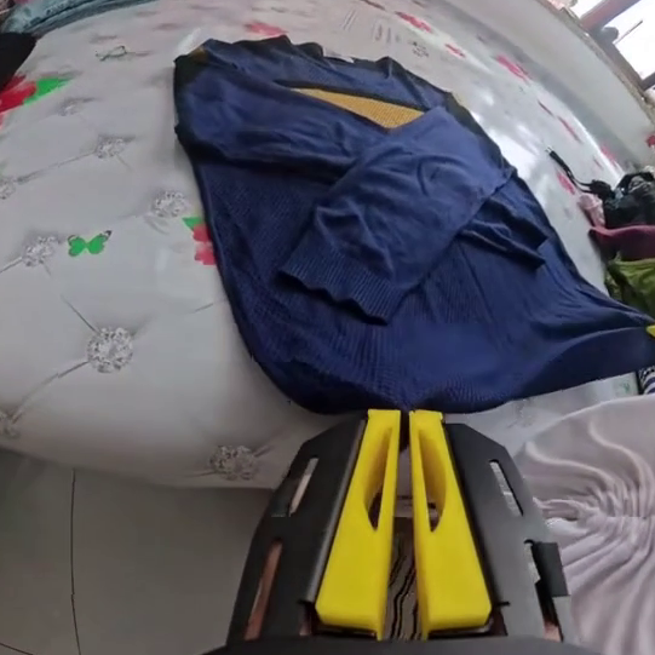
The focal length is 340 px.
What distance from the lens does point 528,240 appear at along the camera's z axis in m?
0.498

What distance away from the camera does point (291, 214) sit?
35.7 centimetres

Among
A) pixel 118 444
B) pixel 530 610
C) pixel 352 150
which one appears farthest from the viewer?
pixel 352 150

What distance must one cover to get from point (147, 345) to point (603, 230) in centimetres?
97.4

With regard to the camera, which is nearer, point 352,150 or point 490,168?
point 352,150

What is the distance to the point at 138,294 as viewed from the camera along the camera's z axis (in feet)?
0.891

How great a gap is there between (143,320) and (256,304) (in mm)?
93

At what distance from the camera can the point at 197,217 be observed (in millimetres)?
328

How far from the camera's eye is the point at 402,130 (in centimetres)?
51.2

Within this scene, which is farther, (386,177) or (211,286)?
(386,177)

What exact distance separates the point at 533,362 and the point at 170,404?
408 mm

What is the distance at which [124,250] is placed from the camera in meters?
0.288

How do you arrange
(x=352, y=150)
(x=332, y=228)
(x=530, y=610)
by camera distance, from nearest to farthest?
(x=530, y=610), (x=332, y=228), (x=352, y=150)

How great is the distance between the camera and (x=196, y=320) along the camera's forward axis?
276 mm

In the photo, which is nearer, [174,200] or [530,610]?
[530,610]

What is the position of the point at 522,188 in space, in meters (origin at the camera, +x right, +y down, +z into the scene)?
(0.375, -0.309, 0.609)

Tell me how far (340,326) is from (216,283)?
4.56 inches

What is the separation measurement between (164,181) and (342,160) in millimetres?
203

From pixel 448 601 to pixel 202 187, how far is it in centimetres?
38.4

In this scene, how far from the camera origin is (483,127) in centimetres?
69.7

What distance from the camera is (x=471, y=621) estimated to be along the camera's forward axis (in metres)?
0.044

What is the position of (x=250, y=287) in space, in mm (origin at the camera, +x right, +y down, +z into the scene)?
(-67, -35, 298)

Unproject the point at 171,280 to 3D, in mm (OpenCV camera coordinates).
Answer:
(-134, -45, 288)
